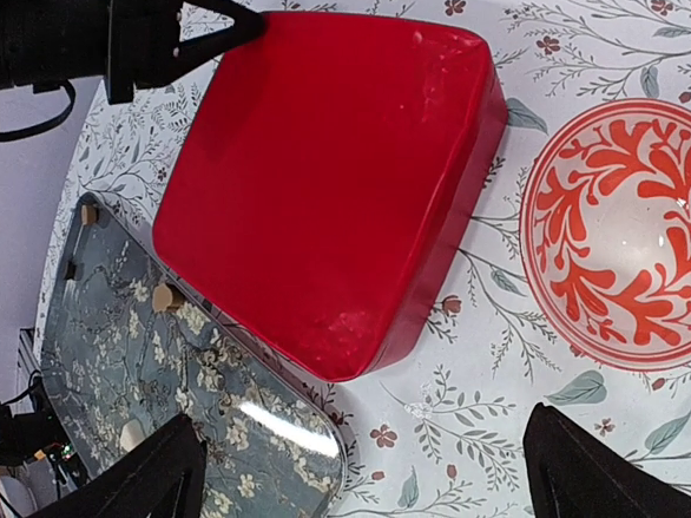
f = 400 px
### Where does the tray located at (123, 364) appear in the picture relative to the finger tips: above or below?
Above.

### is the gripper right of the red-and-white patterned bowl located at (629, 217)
No.

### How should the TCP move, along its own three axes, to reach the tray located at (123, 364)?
Left 9.5 in, down 7.1 in, forward 7.7 in.

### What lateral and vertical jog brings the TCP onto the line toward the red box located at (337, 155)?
Left 0.4 in, up 1.5 in.

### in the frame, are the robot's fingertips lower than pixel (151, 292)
Yes.

